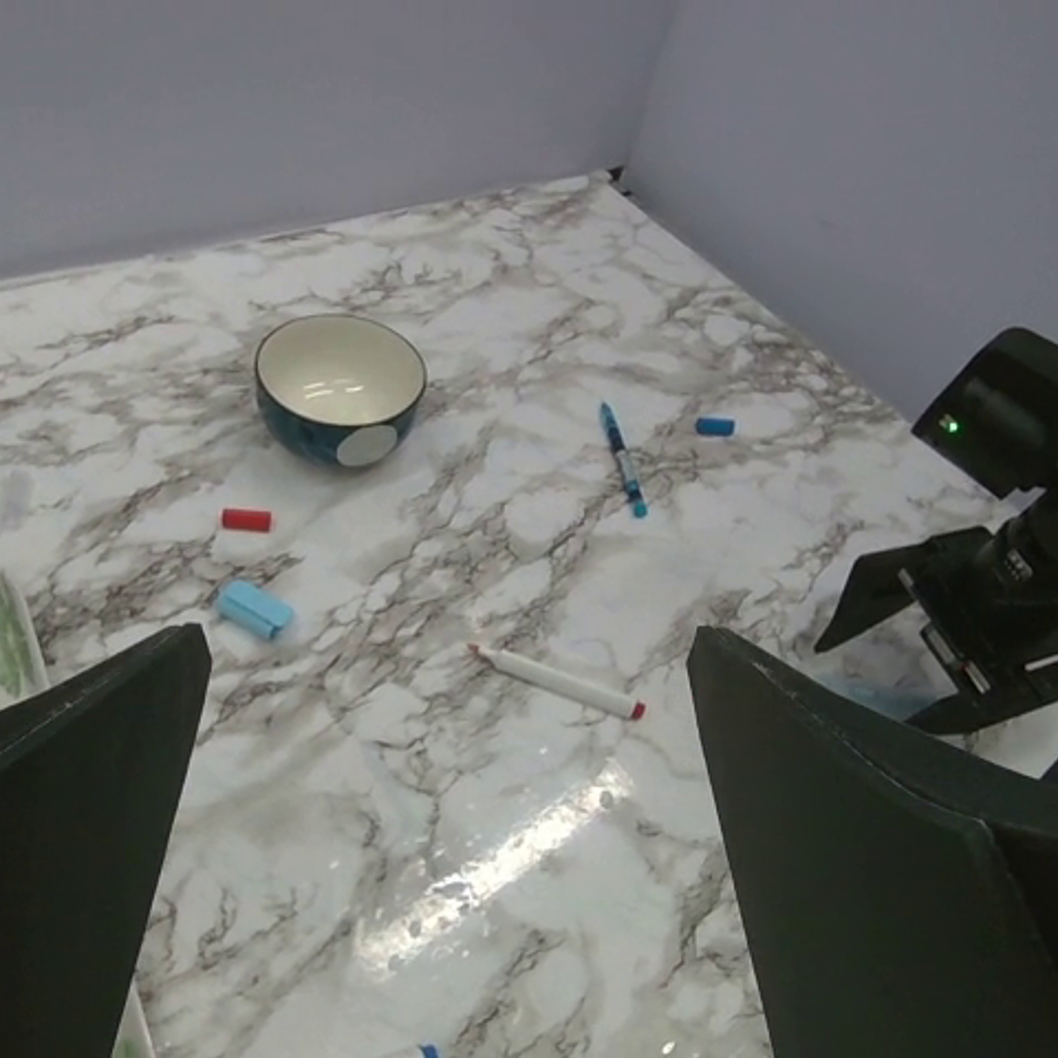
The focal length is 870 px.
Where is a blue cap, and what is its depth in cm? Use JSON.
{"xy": [245, 605], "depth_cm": 49.7}
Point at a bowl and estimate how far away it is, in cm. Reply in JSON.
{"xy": [338, 380], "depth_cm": 61.2}
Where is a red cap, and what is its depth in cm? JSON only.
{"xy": [236, 519], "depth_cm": 54.8}
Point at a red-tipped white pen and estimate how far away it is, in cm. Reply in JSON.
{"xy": [510, 662], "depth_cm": 51.7}
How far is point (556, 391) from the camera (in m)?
0.703
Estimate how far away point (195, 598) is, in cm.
51.1
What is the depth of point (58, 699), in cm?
10.7
